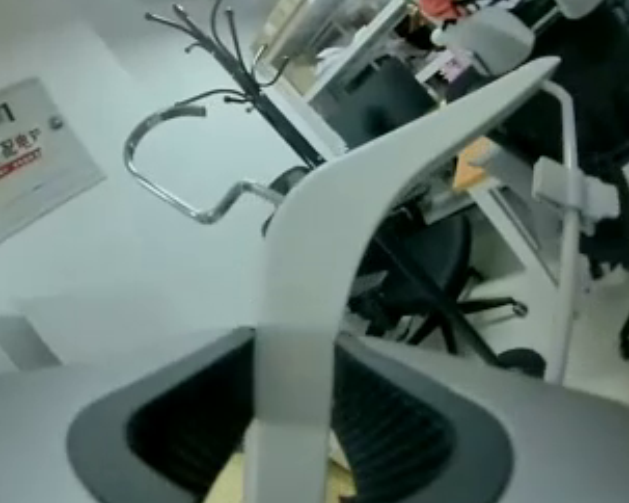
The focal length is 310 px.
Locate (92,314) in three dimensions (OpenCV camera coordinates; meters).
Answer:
(-0.720, 0.243, 0.929)

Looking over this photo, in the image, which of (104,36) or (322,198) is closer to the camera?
(322,198)

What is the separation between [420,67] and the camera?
166.9cm

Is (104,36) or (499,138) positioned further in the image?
(104,36)

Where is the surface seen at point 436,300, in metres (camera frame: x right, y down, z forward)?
(0.376, 0.160, 0.970)

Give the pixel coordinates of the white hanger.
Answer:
(306, 260)

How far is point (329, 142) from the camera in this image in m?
2.265

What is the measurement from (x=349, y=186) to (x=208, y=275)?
1187 mm

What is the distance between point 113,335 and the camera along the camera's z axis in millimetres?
954

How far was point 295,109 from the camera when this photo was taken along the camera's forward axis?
2183mm

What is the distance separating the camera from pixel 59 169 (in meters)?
0.940

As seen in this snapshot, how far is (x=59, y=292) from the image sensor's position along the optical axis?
877 millimetres

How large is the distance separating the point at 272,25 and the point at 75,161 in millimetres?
1555

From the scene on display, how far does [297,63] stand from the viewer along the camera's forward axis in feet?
6.436

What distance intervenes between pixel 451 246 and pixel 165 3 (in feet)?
8.347

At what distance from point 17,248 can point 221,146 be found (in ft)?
3.503

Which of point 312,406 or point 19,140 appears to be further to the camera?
point 19,140

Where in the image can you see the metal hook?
(171,198)

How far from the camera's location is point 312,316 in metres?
0.116
